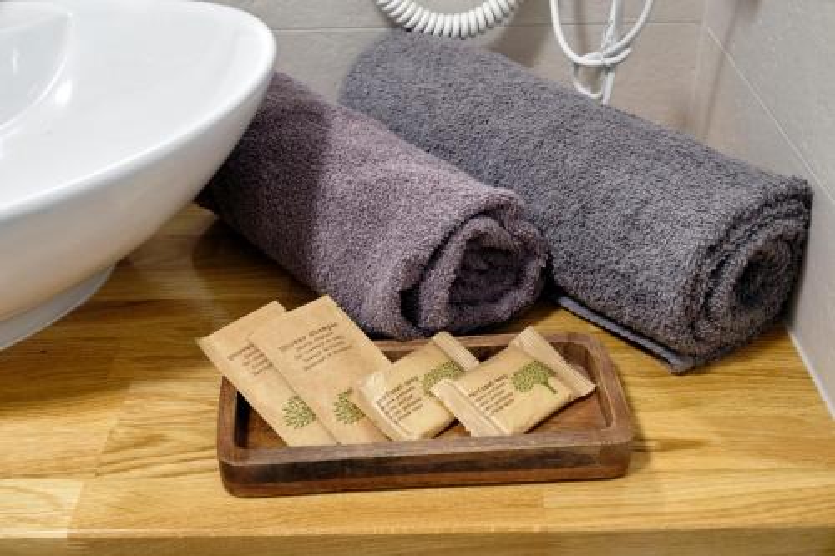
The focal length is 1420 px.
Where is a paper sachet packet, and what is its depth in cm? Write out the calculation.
Location: (513, 388)
Endpoints: (448, 408), (578, 371)
Size in the image = sqrt((578 - 448)^2 + (408 - 371)^2) = 135 px
Physical size ≈ 6.9 cm
Distance = focal length * physical size / size in the image = 1420 * 6.9 / 135 = 72.6 cm
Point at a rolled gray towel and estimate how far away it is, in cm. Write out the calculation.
Location: (602, 196)
Endpoints: (368, 49), (782, 306)
Size in the image = sqrt((782 - 368)^2 + (306 - 49)^2) = 487 px
Physical size ≈ 26.5 cm
Distance = focal length * physical size / size in the image = 1420 * 26.5 / 487 = 77.3 cm
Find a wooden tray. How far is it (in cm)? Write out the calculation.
Location: (441, 454)
Endpoints: (221, 465), (628, 421)
Size in the image = sqrt((628 - 221)^2 + (465 - 421)^2) = 409 px
Physical size ≈ 19.9 cm
Distance = focal length * physical size / size in the image = 1420 * 19.9 / 409 = 69.1 cm
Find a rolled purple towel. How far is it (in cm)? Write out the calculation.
Location: (374, 221)
Endpoints: (234, 151), (535, 298)
Size in the image = sqrt((535 - 234)^2 + (298 - 151)^2) = 335 px
Physical size ≈ 18.4 cm
Distance = focal length * physical size / size in the image = 1420 * 18.4 / 335 = 78.0 cm
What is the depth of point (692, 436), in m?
0.72
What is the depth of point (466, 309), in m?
0.77
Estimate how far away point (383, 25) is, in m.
0.97
